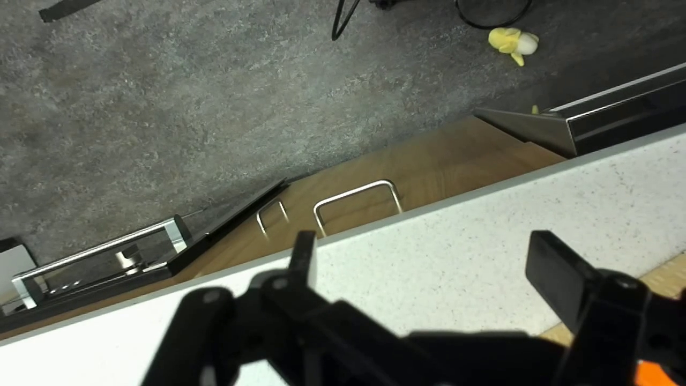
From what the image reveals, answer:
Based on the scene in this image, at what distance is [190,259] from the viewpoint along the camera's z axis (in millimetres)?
628

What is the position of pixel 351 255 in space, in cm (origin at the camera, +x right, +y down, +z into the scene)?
(0.7, 6.0, 38.3)

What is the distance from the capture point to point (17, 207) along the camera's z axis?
58.89 inches

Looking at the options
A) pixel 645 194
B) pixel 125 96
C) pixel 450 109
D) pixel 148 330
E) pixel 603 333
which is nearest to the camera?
pixel 603 333

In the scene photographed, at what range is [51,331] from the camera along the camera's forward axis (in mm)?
470

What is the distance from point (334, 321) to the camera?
0.09 meters

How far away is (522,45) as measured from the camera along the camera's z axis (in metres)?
1.04

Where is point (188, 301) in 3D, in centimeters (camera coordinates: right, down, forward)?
(-4.2, 2.9, 10.6)

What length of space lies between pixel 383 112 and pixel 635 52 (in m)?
0.67

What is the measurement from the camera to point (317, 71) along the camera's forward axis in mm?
1189

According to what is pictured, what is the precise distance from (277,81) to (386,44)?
0.35 m

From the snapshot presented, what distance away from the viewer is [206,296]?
0.349 ft

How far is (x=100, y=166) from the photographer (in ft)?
4.59

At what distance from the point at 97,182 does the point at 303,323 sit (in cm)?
158.9

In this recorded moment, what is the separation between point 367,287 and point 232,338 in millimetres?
290

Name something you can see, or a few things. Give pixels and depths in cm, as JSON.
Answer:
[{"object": "oven handle", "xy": [97, 250], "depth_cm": 78.4}, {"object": "large metal bar handle", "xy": [350, 193], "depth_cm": 49.0}, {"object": "toy banana", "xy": [511, 43], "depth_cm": 104.6}]

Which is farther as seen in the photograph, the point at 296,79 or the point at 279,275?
the point at 296,79

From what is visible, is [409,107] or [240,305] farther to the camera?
[409,107]
